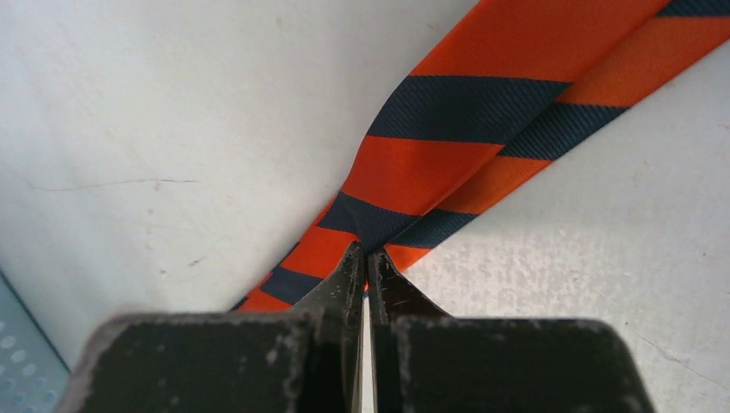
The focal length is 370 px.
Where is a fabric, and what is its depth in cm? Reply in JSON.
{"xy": [541, 68], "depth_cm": 11.0}
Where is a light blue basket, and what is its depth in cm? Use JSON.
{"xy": [34, 373], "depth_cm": 31.0}
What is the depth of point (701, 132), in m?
0.109
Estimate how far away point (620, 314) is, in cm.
13.9
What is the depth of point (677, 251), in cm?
12.4
